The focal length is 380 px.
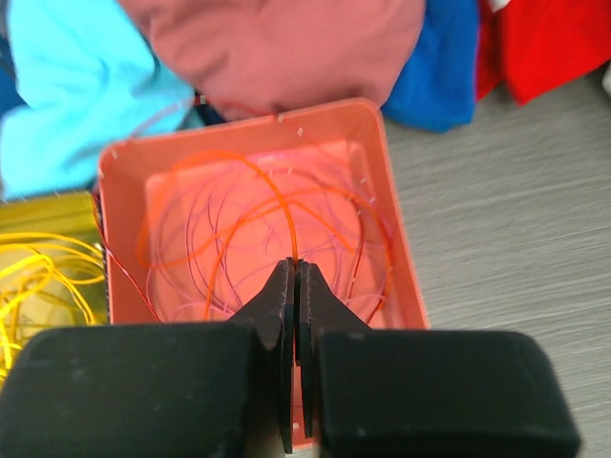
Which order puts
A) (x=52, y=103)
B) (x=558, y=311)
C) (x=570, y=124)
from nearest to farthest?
(x=52, y=103), (x=558, y=311), (x=570, y=124)

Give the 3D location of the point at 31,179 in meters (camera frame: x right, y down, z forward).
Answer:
(-0.180, -0.032, 0.241)

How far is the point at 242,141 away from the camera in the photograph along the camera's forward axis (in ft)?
0.867

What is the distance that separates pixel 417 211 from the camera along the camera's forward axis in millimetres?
284

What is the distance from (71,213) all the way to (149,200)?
0.180 feet

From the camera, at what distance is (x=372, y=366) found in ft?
0.106

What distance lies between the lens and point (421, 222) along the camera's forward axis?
283 millimetres

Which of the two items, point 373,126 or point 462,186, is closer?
point 373,126

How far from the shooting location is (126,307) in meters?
0.232

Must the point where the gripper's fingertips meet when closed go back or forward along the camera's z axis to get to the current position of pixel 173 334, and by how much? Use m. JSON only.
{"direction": "back", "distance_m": 0.115}

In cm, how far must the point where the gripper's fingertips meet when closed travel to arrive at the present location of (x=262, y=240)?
13.7

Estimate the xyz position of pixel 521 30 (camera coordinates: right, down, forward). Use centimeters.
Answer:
(14.7, -13.6, 25.3)

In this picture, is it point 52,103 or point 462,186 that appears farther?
point 462,186

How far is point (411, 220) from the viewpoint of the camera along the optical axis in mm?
283

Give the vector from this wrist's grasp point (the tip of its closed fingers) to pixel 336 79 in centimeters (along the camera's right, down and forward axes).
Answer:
(2.1, -10.9, 7.8)

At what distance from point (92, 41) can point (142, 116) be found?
0.060 metres

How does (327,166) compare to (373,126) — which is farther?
(327,166)

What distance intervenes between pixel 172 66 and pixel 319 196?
0.134 meters

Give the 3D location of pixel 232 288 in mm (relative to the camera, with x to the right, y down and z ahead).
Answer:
(-55, 44, 276)

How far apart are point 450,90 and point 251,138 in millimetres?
149

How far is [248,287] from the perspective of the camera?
0.906 feet

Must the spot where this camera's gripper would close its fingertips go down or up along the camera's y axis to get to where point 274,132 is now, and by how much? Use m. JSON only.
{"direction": "up", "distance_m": 0.084}

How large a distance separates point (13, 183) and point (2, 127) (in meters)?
0.042

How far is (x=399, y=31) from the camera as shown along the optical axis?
233 millimetres

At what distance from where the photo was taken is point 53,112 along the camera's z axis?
0.235 m

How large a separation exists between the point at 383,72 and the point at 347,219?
0.105 meters

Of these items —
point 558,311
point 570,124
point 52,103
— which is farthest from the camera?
point 570,124
